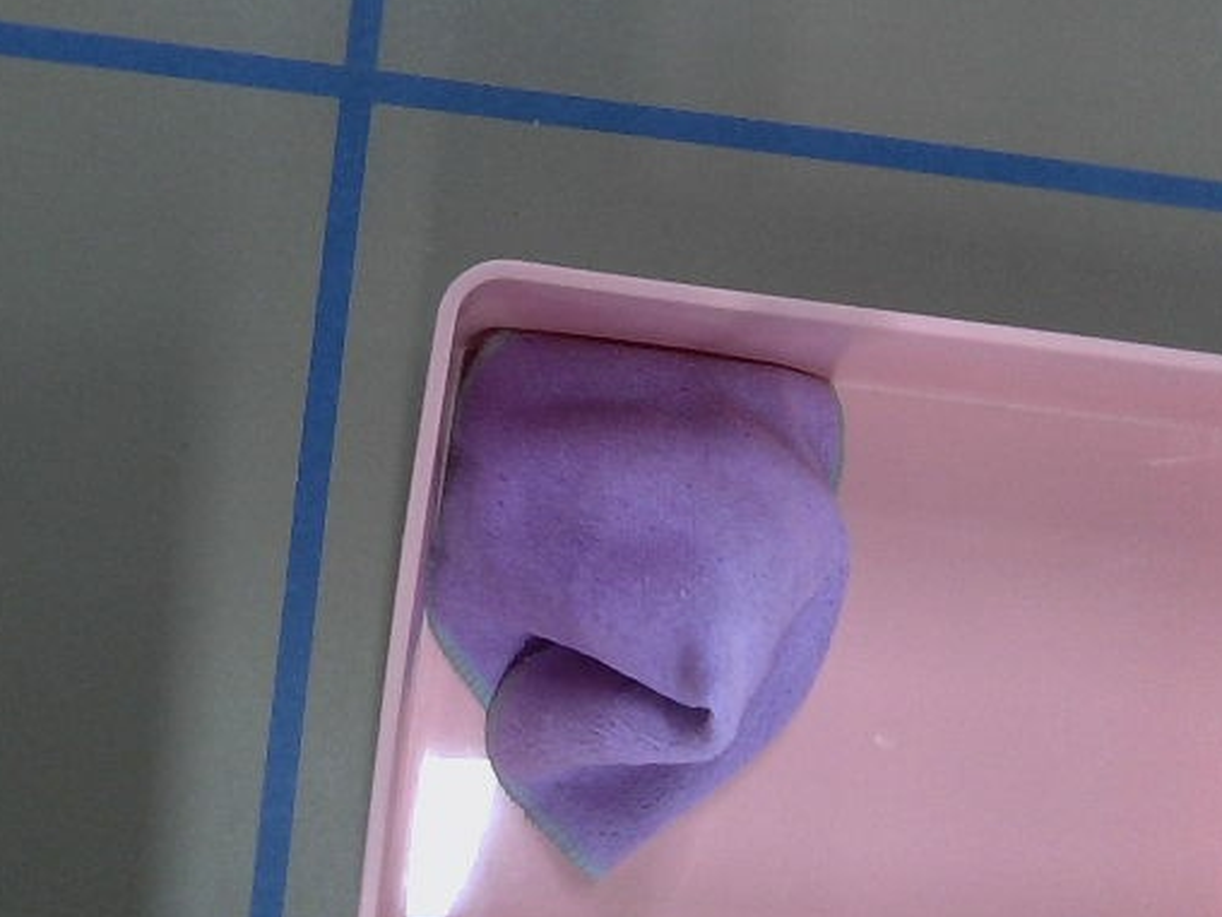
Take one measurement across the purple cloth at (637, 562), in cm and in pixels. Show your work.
Actual span ≈ 15.9 cm
Edges: (589, 871), (671, 353)
Span in the image = √((671 − 589)² + (871 − 353)²) = 524 px
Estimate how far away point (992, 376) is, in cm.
31.6
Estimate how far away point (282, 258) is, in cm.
34.6
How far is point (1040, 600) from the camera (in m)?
0.36
